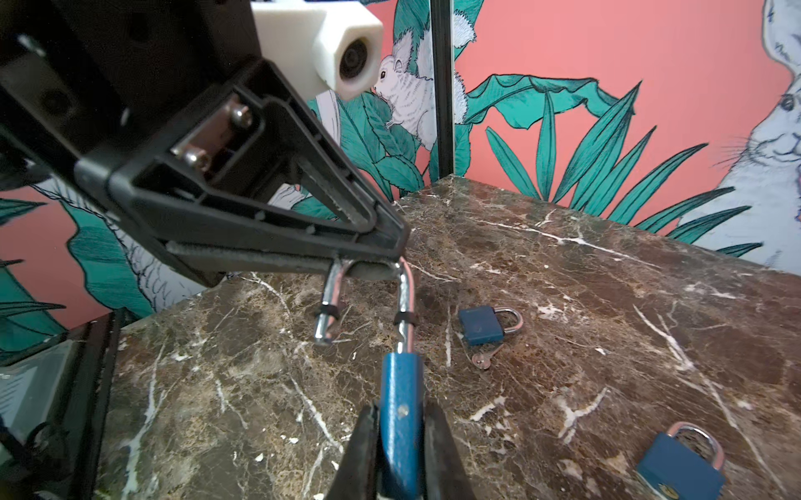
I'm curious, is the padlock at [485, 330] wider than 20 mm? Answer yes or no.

yes

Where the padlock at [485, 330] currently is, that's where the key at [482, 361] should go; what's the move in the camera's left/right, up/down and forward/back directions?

8 mm right, then 27 mm up, then 15 mm forward

